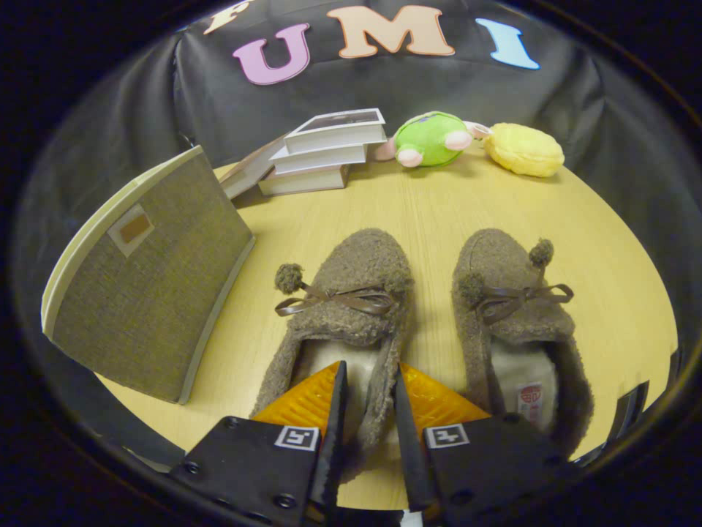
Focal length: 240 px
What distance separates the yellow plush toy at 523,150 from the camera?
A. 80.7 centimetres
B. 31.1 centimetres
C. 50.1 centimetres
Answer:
B. 31.1 centimetres
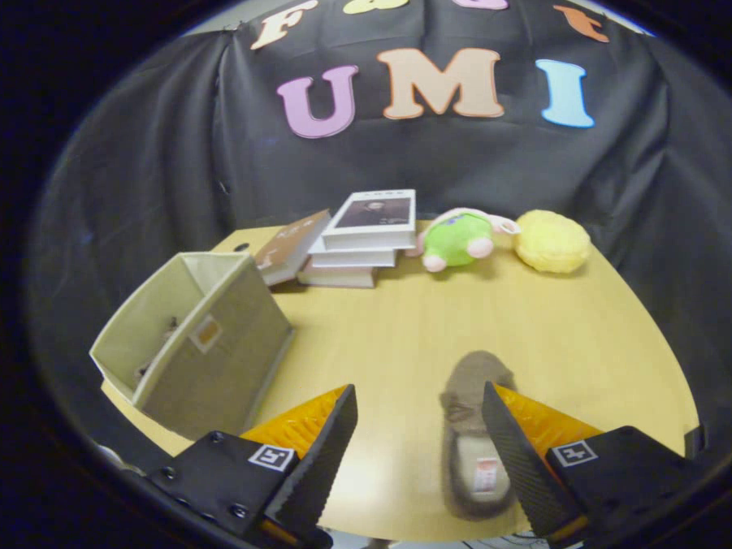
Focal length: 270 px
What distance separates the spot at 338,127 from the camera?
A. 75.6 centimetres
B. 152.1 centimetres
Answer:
A. 75.6 centimetres
